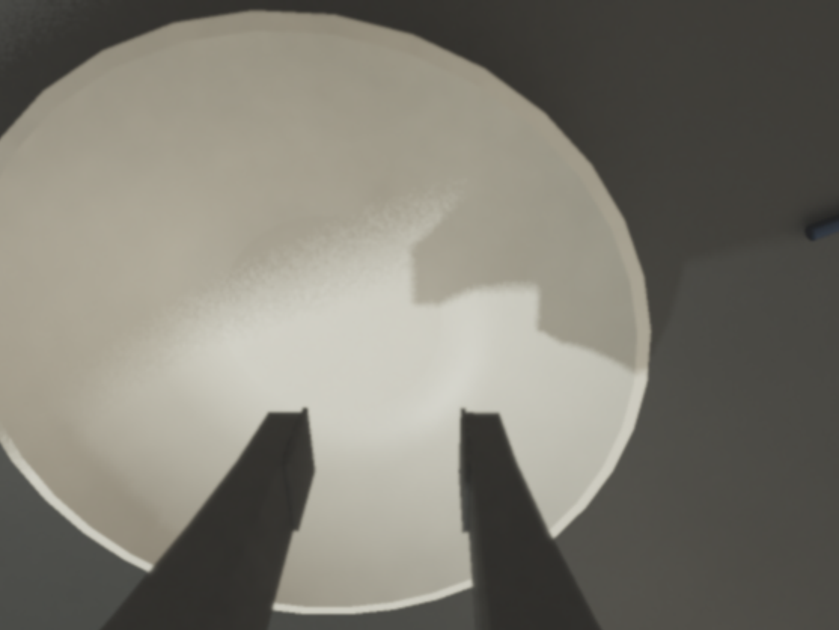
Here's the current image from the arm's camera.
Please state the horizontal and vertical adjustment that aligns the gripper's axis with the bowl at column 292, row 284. left by 3.1 cm, up by 1.4 cm
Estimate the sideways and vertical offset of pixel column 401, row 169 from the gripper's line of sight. right by 0.2 cm, up by 4.7 cm
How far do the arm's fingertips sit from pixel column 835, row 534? 21.5 cm
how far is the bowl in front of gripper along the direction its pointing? 5.9 cm
